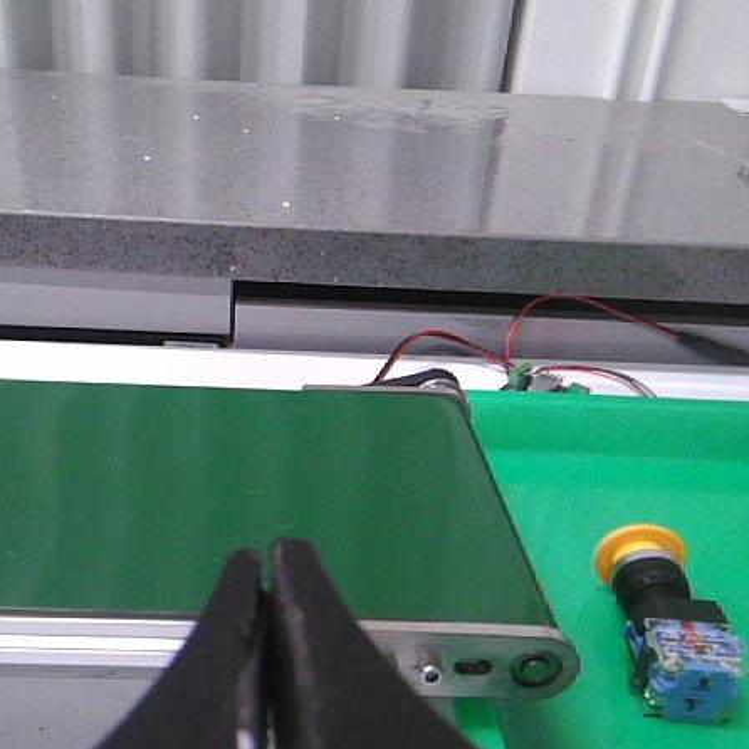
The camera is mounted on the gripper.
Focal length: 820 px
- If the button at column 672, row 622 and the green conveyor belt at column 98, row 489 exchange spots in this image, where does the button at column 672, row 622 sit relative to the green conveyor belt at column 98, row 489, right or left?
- Left
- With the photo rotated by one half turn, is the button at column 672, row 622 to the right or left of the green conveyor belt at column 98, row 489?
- Left
